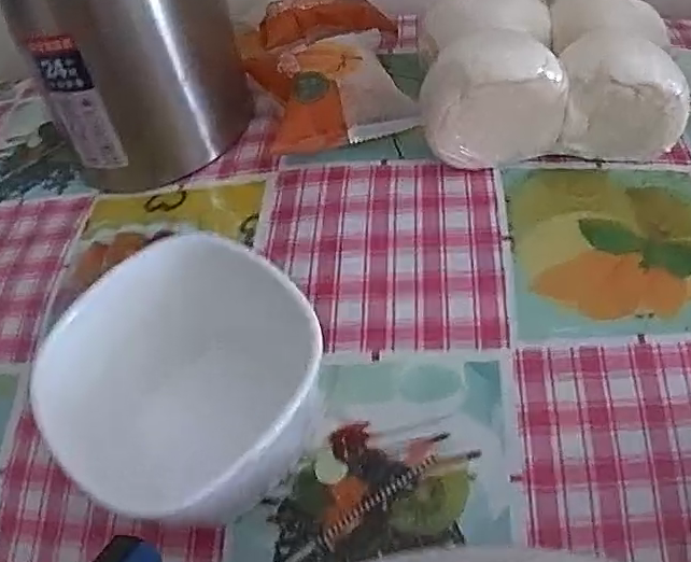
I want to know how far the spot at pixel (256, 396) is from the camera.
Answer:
Measured from the camera, the spot at pixel (256, 396) is 11.2 inches away.
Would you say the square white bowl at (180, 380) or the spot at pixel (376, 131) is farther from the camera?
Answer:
Of the square white bowl at (180, 380) and the spot at pixel (376, 131), the more remote from the camera is the spot at pixel (376, 131).
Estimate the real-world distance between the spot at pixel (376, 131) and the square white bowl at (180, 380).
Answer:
Between the spot at pixel (376, 131) and the square white bowl at (180, 380), the distance is 6.9 inches.
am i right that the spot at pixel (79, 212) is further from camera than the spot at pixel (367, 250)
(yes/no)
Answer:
Yes
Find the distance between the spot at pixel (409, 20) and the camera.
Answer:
The distance from the camera to the spot at pixel (409, 20) is 18.6 inches.
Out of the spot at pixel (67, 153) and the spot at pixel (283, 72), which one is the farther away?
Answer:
Between the spot at pixel (67, 153) and the spot at pixel (283, 72), the greater distance from the camera belongs to the spot at pixel (67, 153).
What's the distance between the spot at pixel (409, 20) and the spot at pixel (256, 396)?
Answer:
distance from the spot at pixel (409, 20) to the spot at pixel (256, 396) is roughly 12.6 inches
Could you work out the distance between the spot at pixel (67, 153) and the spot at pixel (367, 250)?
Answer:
distance from the spot at pixel (67, 153) to the spot at pixel (367, 250) is roughly 9.7 inches
